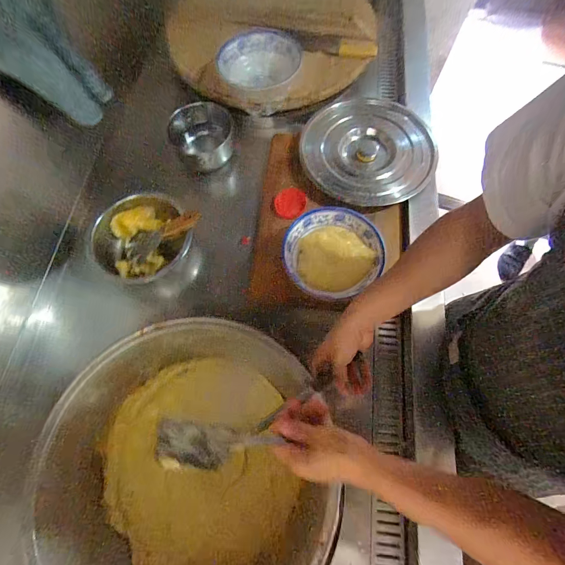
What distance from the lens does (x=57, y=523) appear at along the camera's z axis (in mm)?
581

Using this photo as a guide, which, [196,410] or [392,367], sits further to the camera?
[196,410]

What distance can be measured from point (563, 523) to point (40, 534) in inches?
29.78

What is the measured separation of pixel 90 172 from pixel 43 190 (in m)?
0.108

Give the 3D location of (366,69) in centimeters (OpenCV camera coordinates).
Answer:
(22.5, -56.9, 85.8)

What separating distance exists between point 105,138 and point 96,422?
1.993ft

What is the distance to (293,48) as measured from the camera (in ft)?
2.701

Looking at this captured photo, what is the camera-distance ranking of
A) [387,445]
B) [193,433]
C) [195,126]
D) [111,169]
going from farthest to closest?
1. [195,126]
2. [111,169]
3. [387,445]
4. [193,433]

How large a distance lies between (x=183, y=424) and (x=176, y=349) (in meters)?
0.384

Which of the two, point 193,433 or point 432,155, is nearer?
point 193,433

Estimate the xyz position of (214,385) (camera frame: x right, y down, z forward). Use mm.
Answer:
(-165, 253, 785)

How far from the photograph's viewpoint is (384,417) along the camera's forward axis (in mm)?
592

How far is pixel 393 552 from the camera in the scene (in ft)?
1.718

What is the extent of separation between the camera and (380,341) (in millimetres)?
629

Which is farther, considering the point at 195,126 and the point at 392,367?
the point at 195,126

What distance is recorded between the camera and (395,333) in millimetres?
628

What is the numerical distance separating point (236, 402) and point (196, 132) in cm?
68.9

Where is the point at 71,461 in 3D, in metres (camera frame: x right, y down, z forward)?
(-0.415, 0.352, 0.631)

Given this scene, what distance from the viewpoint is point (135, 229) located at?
27.13 inches

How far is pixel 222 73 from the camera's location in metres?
0.776

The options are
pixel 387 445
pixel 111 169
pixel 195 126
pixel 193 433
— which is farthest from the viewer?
pixel 195 126

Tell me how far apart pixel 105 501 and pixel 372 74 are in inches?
47.74

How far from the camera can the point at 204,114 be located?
80.1 centimetres
